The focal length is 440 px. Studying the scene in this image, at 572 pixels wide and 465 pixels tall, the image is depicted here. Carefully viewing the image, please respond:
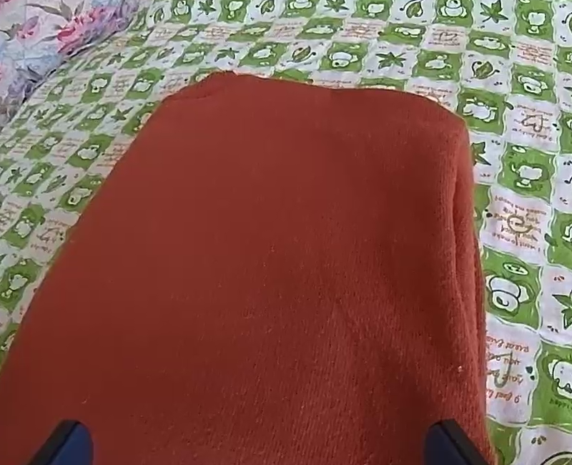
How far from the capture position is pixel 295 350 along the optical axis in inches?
6.71

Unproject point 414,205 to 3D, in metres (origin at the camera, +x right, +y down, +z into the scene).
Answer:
(0.059, -0.013, 0.197)

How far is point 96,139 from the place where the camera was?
396mm

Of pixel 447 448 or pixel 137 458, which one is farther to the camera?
pixel 137 458

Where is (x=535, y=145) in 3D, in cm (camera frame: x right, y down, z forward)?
(17.5, -6.7, 27.1)

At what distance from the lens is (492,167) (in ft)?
0.88

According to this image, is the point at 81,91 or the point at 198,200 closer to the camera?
the point at 198,200

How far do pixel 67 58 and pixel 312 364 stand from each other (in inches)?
23.42

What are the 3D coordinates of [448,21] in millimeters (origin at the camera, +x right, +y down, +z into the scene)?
(158, -210, 373)

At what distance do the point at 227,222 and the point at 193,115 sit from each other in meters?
0.12

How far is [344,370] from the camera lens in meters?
0.16

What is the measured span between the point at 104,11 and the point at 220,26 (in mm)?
238

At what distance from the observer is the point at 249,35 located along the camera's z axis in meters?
0.44

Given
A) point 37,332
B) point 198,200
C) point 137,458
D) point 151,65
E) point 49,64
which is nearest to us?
point 137,458

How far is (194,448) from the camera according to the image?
149 mm

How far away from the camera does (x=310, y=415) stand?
6.03 inches

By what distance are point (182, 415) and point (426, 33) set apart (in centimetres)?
37.3

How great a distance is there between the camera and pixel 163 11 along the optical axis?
1.689 ft

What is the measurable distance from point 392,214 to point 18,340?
0.652 ft

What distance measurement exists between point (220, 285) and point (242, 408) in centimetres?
6.0

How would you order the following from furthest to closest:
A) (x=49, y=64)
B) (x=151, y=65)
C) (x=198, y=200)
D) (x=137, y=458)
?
(x=49, y=64)
(x=151, y=65)
(x=198, y=200)
(x=137, y=458)

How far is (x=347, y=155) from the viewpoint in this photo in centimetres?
23.9
